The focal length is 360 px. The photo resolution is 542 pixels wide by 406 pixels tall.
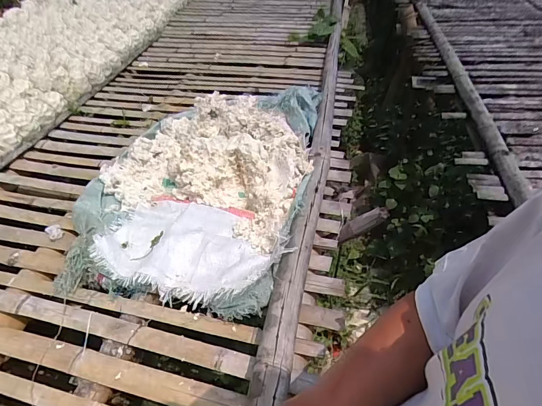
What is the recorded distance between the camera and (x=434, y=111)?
2.256m

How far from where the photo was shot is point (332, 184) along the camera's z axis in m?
0.954

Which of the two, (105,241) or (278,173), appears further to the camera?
(278,173)

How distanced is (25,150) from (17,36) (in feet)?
3.293

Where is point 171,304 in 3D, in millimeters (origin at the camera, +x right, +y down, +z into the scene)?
(-195, 199, 690)

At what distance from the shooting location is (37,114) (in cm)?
123.0

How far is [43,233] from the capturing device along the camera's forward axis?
870 mm

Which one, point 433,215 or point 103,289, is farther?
point 433,215

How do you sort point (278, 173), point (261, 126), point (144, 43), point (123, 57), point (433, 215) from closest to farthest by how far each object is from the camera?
point (278, 173), point (261, 126), point (433, 215), point (123, 57), point (144, 43)

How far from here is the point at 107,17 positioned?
1.976m

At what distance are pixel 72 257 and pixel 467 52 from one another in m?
1.968

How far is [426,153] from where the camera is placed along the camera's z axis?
1.977 m

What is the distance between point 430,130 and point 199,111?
5.399ft

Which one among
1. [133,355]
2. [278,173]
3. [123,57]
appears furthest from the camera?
[123,57]

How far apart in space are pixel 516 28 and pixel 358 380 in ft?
7.995

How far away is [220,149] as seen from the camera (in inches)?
36.51

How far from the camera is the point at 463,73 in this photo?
5.339 feet

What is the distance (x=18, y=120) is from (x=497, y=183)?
1.539 meters

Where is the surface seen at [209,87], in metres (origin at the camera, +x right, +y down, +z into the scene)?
(-0.258, -0.480, 1.464)

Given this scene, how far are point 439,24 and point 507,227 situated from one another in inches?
91.24

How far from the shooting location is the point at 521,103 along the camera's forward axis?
1418 millimetres

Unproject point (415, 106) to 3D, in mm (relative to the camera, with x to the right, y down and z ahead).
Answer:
(888, -596, 2235)

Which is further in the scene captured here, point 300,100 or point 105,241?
point 300,100
